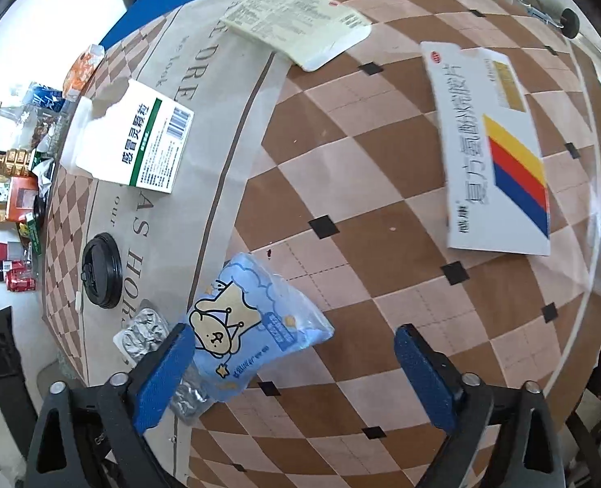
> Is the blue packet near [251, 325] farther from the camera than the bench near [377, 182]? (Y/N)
N
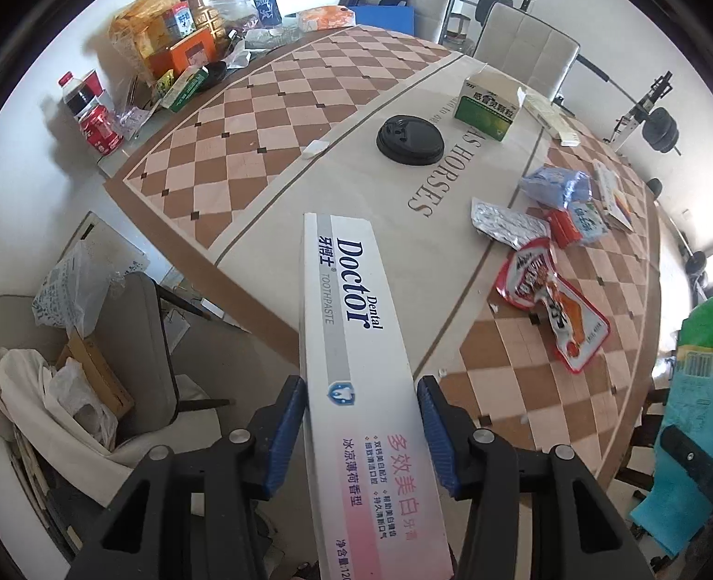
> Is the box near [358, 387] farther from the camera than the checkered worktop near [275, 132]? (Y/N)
N
